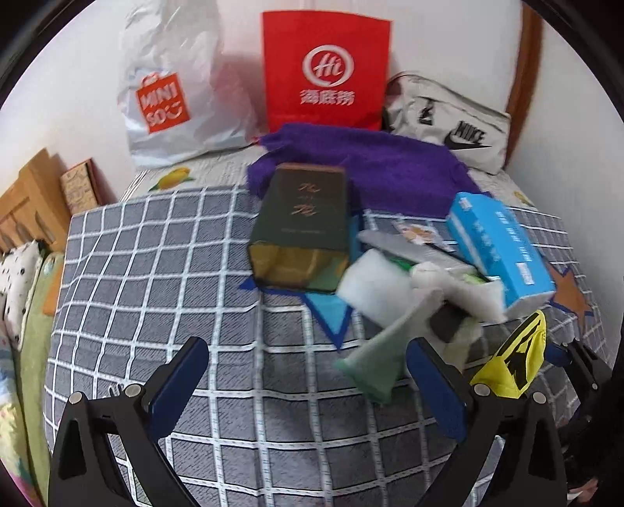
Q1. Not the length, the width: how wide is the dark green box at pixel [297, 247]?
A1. Roughly 73 mm.

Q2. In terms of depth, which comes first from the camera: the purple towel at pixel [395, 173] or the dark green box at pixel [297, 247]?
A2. the dark green box

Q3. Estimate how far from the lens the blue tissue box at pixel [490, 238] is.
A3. 200 mm, roughly.

